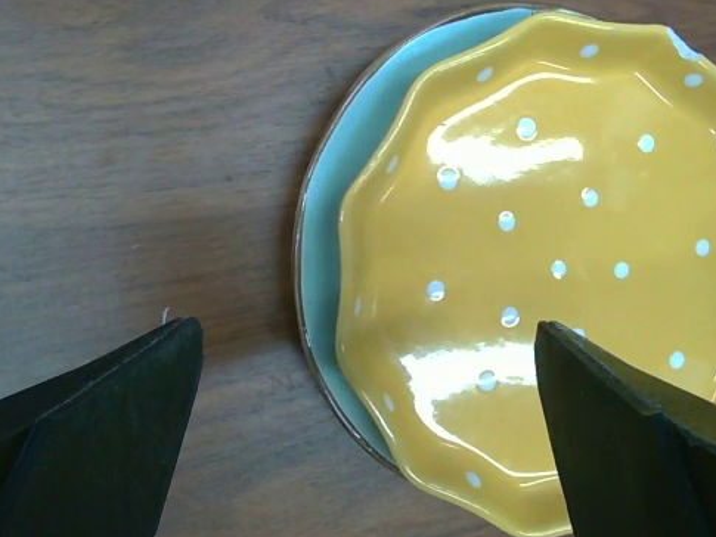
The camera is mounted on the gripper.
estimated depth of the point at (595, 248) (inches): 8.7
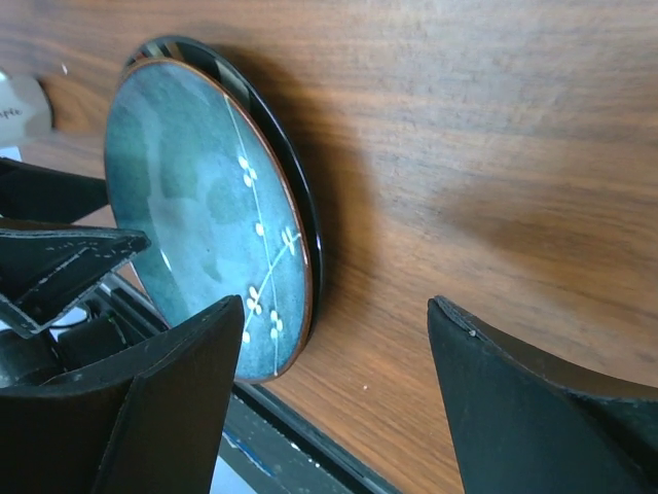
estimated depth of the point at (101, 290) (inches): 20.2
